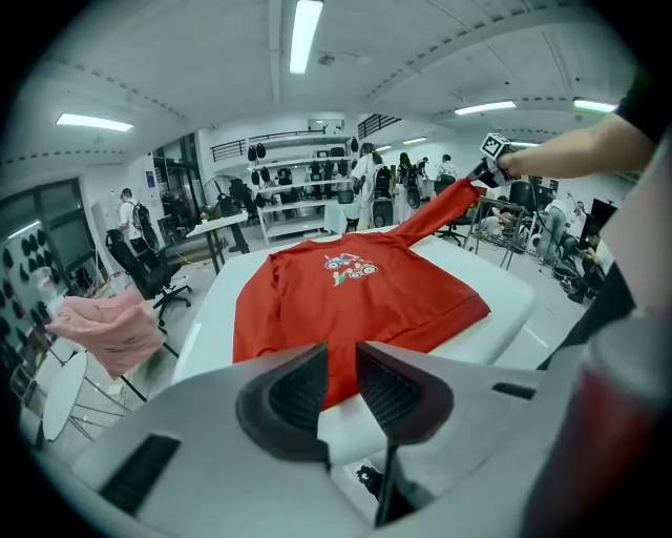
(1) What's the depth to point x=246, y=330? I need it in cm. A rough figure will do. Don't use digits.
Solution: Twenty-two centimetres.
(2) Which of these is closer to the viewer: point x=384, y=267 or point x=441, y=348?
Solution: Point x=441, y=348.
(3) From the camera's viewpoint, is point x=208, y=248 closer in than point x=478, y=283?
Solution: No.
